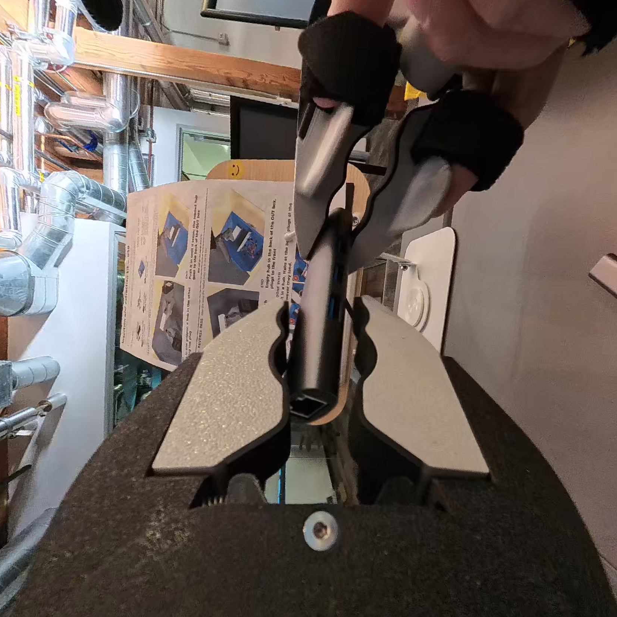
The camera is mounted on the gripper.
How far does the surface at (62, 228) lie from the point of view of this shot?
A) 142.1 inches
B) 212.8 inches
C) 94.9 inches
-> C)
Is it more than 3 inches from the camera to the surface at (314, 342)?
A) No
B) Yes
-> B)
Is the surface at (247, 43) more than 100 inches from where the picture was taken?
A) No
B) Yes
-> B)
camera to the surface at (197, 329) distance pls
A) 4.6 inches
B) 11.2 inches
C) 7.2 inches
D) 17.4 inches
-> D)
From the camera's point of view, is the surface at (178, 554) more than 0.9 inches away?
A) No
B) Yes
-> B)
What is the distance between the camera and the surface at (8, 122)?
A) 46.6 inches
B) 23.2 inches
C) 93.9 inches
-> C)
